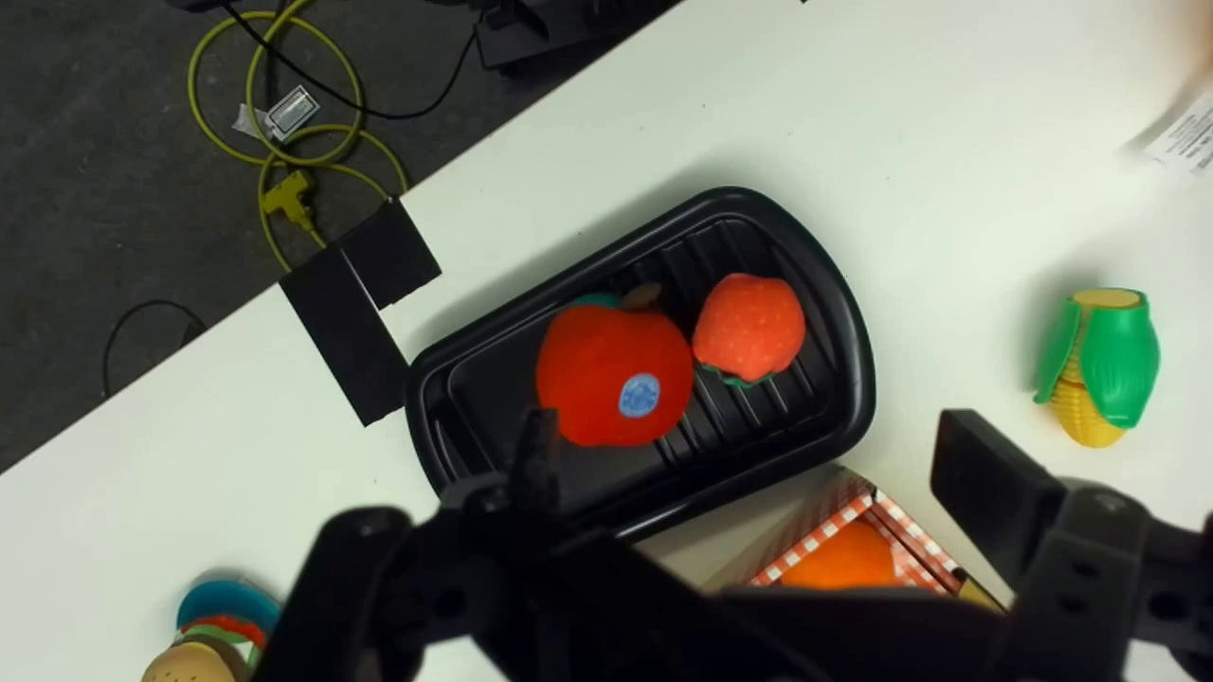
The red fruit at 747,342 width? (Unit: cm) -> 5.1
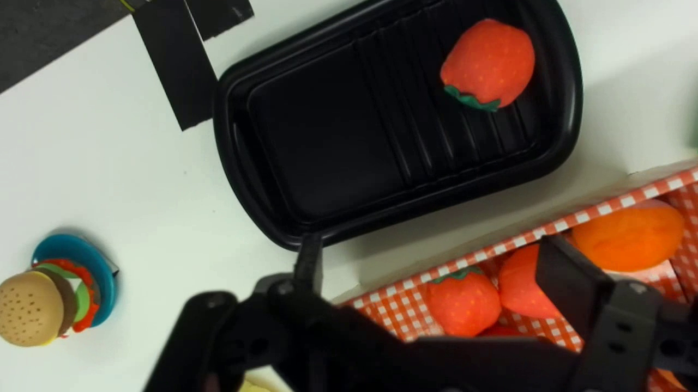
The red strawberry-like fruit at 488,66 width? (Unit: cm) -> 5.1
